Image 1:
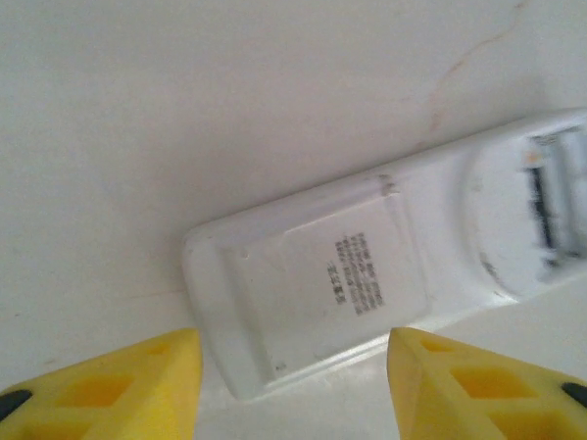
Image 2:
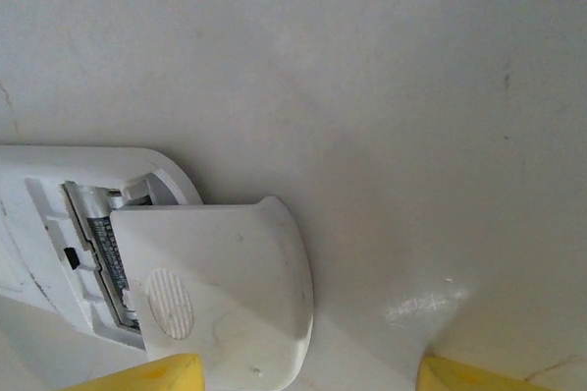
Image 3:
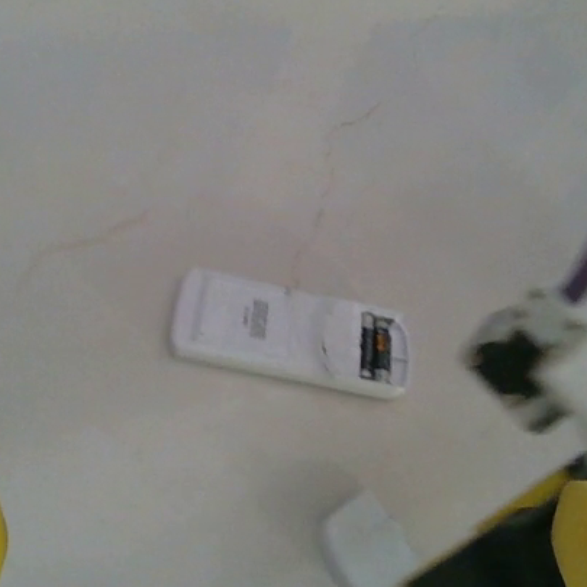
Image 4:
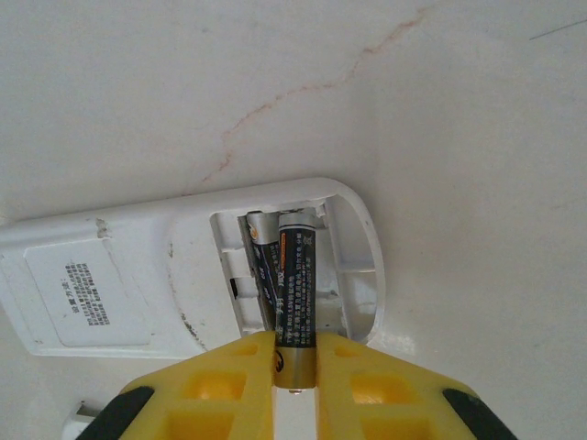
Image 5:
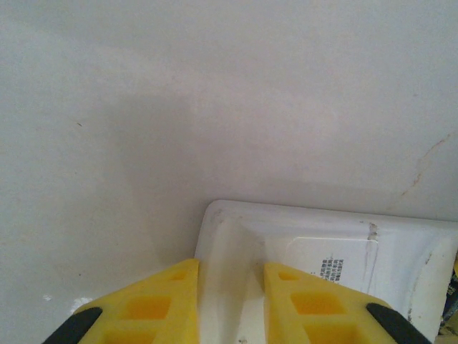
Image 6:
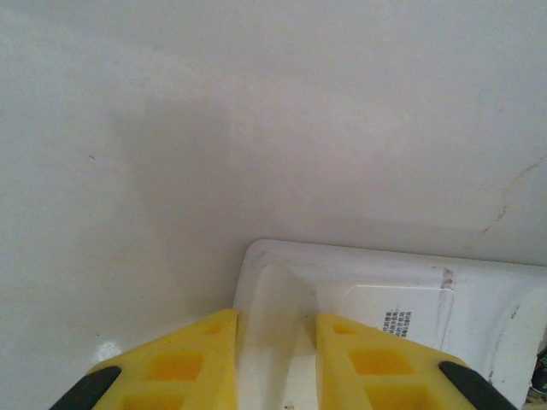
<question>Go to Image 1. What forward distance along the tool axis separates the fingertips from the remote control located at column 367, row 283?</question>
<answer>2.3 centimetres</answer>
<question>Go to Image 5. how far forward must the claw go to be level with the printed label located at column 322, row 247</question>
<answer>0.9 centimetres</answer>
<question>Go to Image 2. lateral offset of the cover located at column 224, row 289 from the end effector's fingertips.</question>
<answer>2.0 centimetres to the left</answer>
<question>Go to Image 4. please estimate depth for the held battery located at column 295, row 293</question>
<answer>8.9 centimetres</answer>
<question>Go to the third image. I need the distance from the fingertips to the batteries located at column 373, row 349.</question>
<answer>25.4 centimetres</answer>
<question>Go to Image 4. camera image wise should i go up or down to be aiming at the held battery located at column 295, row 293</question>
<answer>up</answer>
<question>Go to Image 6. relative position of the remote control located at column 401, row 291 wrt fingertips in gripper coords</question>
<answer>3.6 centimetres to the right, 0.6 centimetres up, 0.9 centimetres forward</answer>
